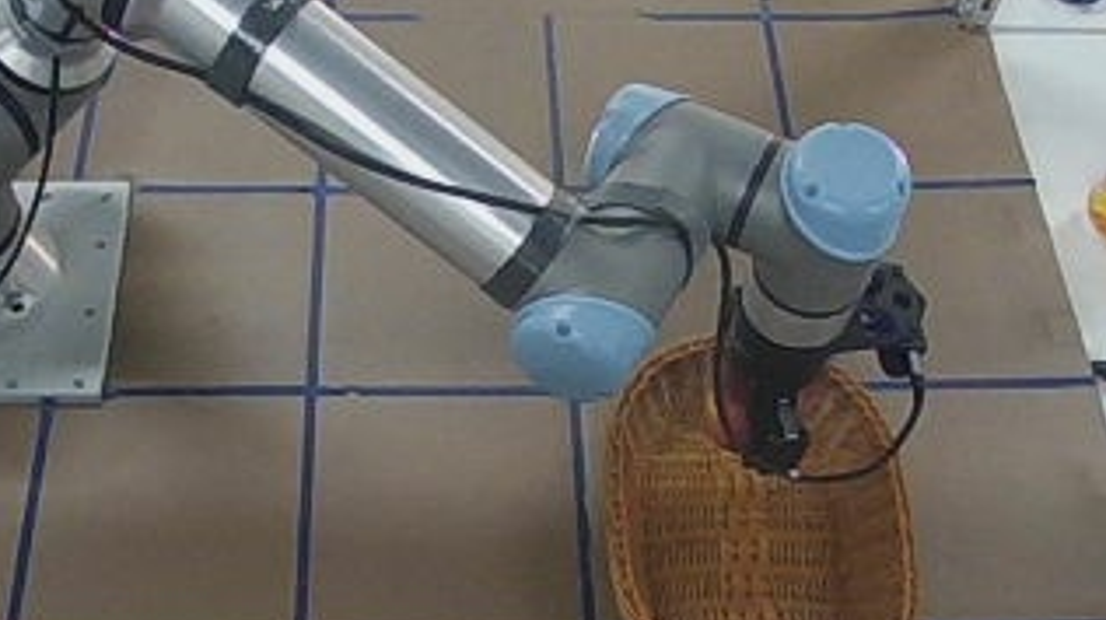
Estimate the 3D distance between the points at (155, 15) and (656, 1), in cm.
84.4
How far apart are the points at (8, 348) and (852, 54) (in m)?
0.93
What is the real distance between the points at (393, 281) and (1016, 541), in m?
0.60
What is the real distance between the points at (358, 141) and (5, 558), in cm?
55.5
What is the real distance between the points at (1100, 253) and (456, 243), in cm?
91.1
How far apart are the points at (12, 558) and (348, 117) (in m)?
0.56
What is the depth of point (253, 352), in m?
1.20
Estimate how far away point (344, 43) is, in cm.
72.5
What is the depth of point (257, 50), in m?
0.72
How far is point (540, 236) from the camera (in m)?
0.74
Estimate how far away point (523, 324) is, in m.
0.75
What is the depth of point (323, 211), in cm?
128.3
